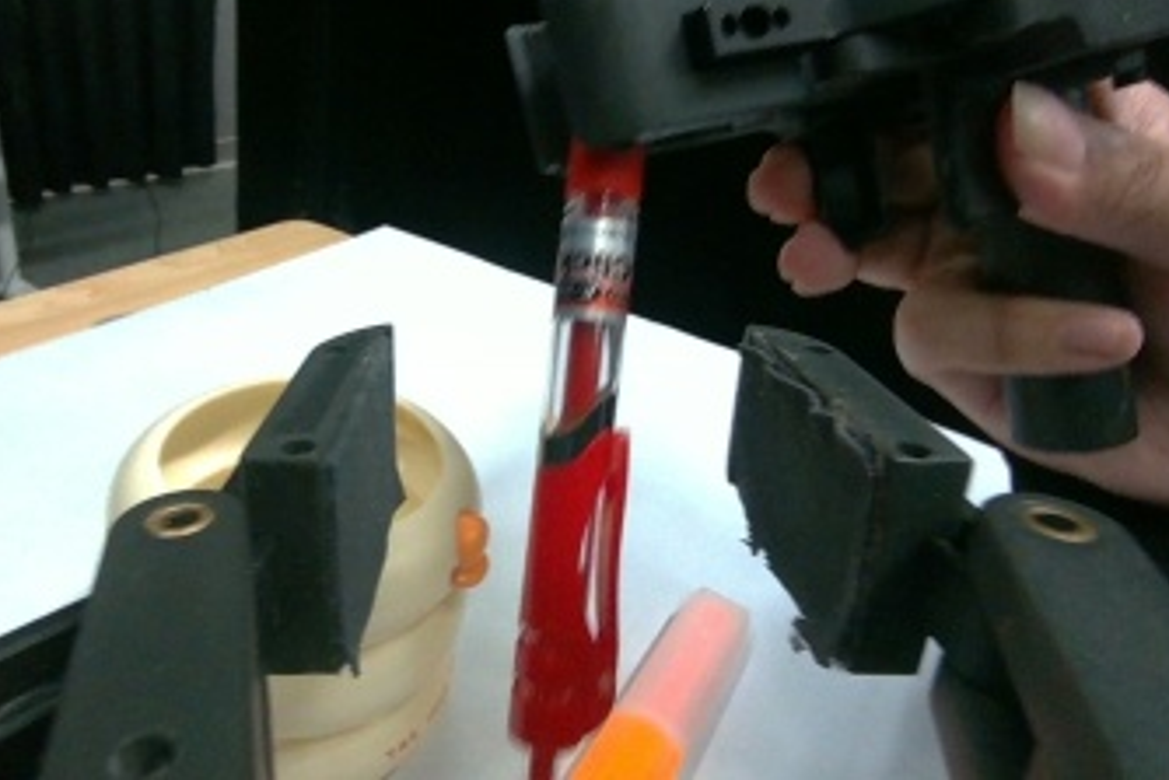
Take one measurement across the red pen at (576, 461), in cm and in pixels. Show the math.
Real size ≈ 1.3 cm
Edges: (540, 459), (628, 464)
Apparent size = √((628 - 540)² + (464 - 459)²) = 88 px
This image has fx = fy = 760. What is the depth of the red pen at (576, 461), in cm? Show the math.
Depth = focal length · real size / apparent size = 760 · 1.3 / 88 = 11.2 cm
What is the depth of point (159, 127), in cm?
242.6
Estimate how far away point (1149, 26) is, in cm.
12.2
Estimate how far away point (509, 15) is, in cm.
106.8
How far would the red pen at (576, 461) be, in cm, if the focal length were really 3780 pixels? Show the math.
Depth = focal length · real size / apparent size = 3780 · 1.3 / 88 = 55.8 cm
